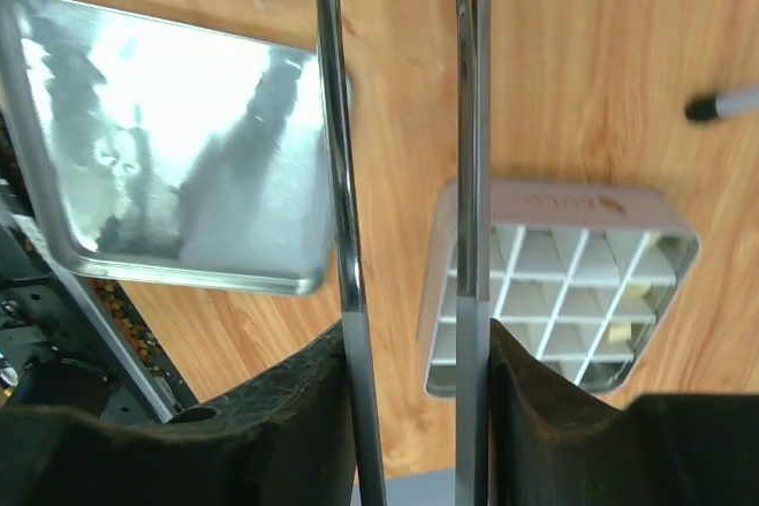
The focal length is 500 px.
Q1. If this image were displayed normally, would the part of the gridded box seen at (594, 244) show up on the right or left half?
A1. right

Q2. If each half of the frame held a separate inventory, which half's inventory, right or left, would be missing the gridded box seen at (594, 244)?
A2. left

